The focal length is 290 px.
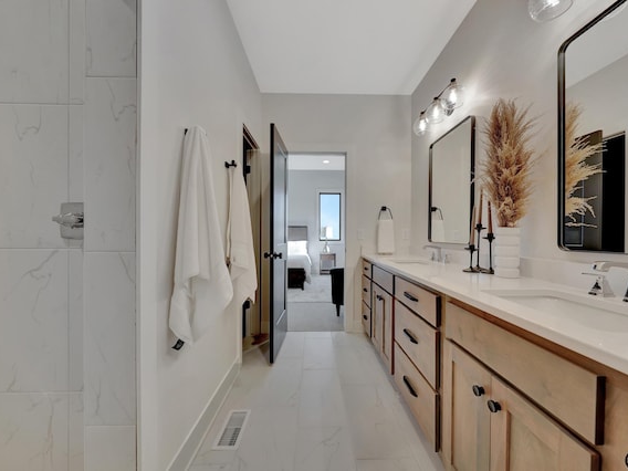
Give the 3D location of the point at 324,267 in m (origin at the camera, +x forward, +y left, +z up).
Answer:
(7.52, -0.28, -0.80)

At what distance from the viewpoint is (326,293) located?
541 cm

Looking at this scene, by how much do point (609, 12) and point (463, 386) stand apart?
150 cm

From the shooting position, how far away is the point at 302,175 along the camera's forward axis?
7.79 metres

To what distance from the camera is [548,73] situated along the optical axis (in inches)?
53.4

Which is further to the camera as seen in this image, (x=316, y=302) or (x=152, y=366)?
(x=316, y=302)

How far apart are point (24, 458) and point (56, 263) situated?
2.34 feet

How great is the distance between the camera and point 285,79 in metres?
3.01

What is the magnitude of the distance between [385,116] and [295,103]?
1012 mm

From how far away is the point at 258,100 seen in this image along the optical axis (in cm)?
316

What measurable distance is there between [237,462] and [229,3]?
277 centimetres

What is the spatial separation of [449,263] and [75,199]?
232 centimetres

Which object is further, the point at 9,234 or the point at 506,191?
the point at 506,191

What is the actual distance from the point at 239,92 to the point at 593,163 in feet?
7.57

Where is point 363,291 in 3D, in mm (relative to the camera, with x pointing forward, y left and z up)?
(3234, -549, -615)

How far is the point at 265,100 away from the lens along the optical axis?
3.30 meters

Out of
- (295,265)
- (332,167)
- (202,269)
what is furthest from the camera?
(332,167)

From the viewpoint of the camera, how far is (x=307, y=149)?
3286 millimetres

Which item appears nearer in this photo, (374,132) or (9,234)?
(9,234)

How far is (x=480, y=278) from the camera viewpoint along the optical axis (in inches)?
59.4

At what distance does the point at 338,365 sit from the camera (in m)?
2.46

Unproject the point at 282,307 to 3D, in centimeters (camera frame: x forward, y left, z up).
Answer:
(299, 31, -73)

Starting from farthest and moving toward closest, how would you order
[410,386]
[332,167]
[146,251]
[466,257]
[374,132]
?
[332,167]
[374,132]
[466,257]
[410,386]
[146,251]
